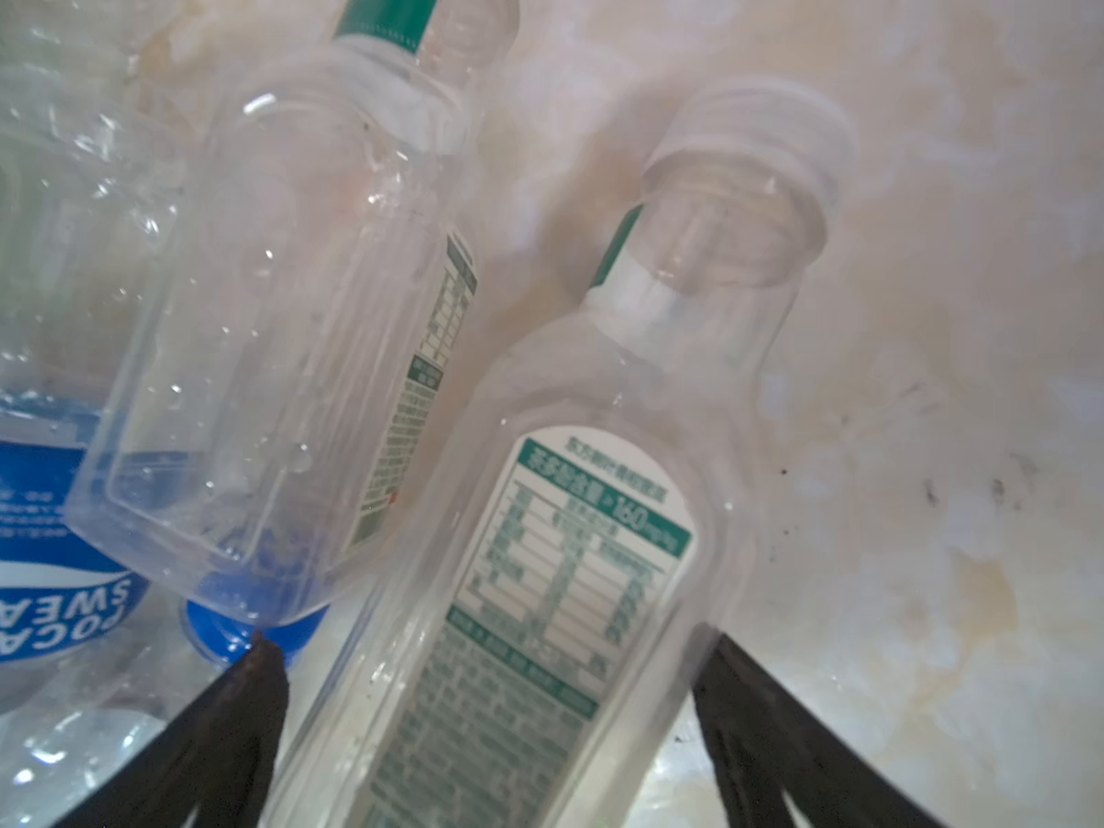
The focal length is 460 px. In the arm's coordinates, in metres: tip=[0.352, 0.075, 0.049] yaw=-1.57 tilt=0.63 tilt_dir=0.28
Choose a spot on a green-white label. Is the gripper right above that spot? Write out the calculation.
Green-white label: at (561, 537)
Going straight down, the gripper lands at: (482, 658)
Error right in the image ≈ 0.017 m
Error up in the image ≈ 0.026 m
Image right, in the arm's axes = (cos(yaw), sin(yaw)) = (cos(-1.57), sin(-1.57)) = (0.001, -1.000)
Image up, in the arm's axes = (-sin(yaw), cos(yaw)) = (1.000, 0.001)
Move = error right × image right + error up × image up = 0.017 × (0.001, -1.000) + 0.026 × (1.000, 0.001) = (0.026, -0.017) m
New position = tip + move = (0.352, 0.075) + (0.026, -0.017) = (0.378, 0.058) m
Length of the move = √(0.026² + (-0.017)²) = 0.031 m
Lined up (within 0.02 m)? 0.031 ≥ 0.02, so no
